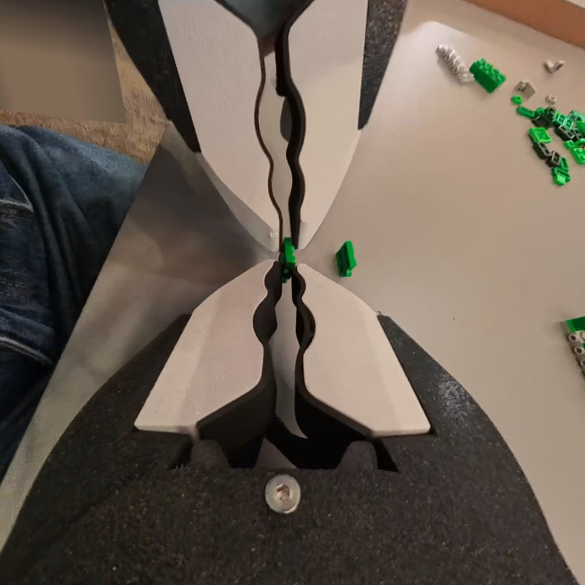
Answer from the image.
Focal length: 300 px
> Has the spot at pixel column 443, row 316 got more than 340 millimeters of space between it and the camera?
no
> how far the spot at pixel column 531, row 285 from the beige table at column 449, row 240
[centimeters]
6.6 centimeters
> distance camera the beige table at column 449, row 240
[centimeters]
20.9 centimeters
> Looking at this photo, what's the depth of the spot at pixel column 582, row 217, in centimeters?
25.2 centimeters
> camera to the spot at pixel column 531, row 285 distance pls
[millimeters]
212 millimeters
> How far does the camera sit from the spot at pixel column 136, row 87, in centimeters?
102.2 centimeters
